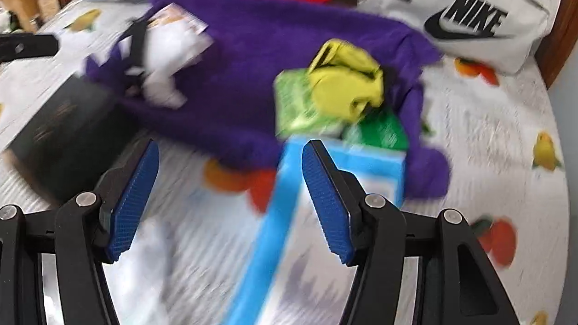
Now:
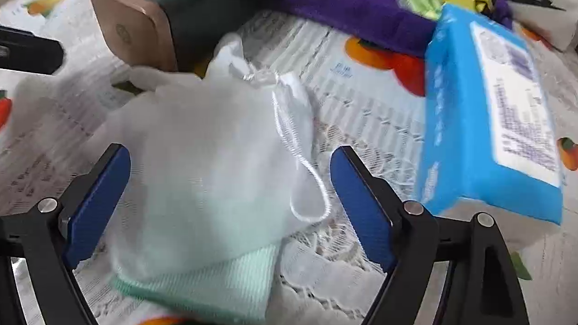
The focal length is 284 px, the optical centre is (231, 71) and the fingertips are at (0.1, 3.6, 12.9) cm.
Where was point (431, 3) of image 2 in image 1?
[306, 102]
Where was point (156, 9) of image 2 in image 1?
[35, 178]
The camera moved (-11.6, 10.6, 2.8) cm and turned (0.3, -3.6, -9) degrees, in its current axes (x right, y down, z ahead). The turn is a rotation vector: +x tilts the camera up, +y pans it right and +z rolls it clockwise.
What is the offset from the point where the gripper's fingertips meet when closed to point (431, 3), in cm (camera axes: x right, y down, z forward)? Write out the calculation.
Same point in image 1: (306, 102)
Lens distortion: too large to triangulate
Depth ≈ 21.8 cm
Right of the camera ≈ 19.3 cm
Down from the camera ≈ -6.6 cm
Offset = (right, down, depth) - fingertips = (19.3, -6.6, 21.8) - (0.1, 3.6, 12.9) = (19.2, -10.2, 8.9) cm
Is that point where the fingertips would close? no
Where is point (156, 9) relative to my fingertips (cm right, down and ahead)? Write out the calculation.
Same point in image 1: (35, 178)
Lens distortion: too large to triangulate
Depth ≈ 15.7 cm
Right of the camera ≈ -4.3 cm
Down from the camera ≈ -3.6 cm
Offset = (right, down, depth) - fingertips = (-4.3, -3.6, 15.7) - (0.1, 3.6, 12.9) = (-4.4, -7.2, 2.8) cm
Is that point where the fingertips would close? no
